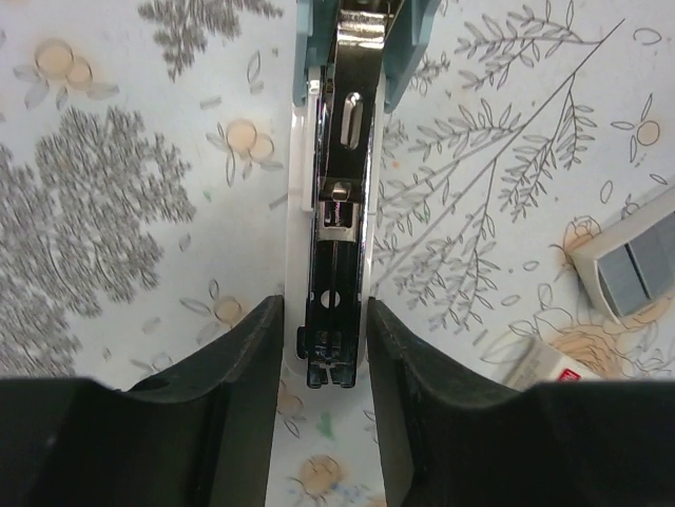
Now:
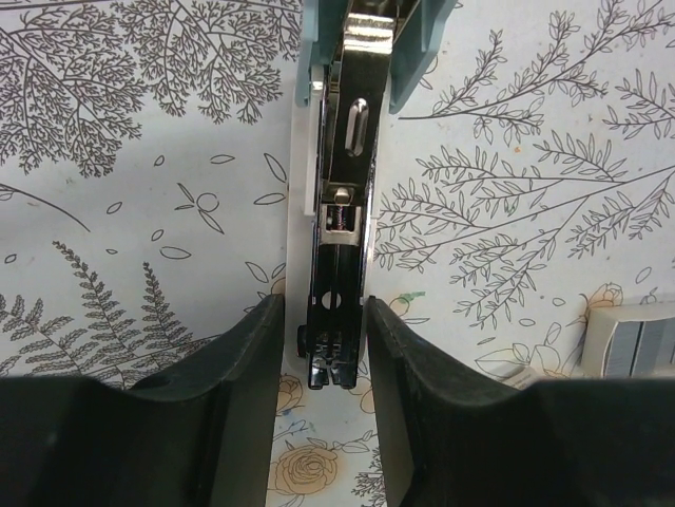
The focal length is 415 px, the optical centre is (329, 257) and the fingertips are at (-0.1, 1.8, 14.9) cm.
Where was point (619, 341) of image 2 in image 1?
[613, 273]
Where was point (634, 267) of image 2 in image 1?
[591, 191]
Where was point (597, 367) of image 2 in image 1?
[605, 307]
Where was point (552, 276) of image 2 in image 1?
[508, 247]
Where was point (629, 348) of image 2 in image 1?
[628, 273]
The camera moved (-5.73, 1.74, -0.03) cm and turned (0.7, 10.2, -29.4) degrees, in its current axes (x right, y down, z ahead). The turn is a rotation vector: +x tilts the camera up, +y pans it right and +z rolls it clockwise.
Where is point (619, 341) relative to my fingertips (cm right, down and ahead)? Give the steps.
Match in image 1: (613, 273)
Lens distortion: small
Without the rotation = (613, 273) rotated by (-0.7, -10.2, 29.4) degrees = (478, 384)
Disparity in x = 478 - 619 = -141 px
Pixels from centre = 478 - 329 = 149 px
Depth = (focal length * move right - pixels from centre * move ahead) / disparity = (415 * (-5.73) - 149 * (-0.03)) / (-141) = (-2377.95 - (-4.47)) / (-141) = -2373.48 / (-141) = 16.8 cm
Right of the camera: about 11.9 cm
Down from the camera: about 3.5 cm
Offset = (right, down, depth) - fingertips = (11.9, 3.5, 16.8) - (-0.1, 1.8, 14.9) = (12.0, 1.7, 1.9) cm
If I closed now, would that point be between the fingertips? no
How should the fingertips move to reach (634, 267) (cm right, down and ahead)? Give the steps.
Match in image 1: (591, 191)
Lens distortion: small
Without the rotation = (591, 191) rotated by (-0.7, -10.2, 29.4) degrees = (497, 309)
Disparity in x = 497 - 634 = -137 px
Pixels from centre = 497 - 329 = 168 px
Depth = (focal length * move right - pixels from centre * move ahead) / disparity = (415 * (-5.73) - 168 * (-0.03)) / (-137) = (-2377.95 - (-5.04)) / (-137) = -2372.91 / (-137) = 17.3 cm
Right of the camera: about 12.9 cm
Down from the camera: about 0.4 cm
Offset = (right, down, depth) - fingertips = (12.9, 0.4, 17.3) - (-0.1, 1.8, 14.9) = (13.0, -1.4, 2.4) cm
If I closed now, would that point be between the fingertips? no
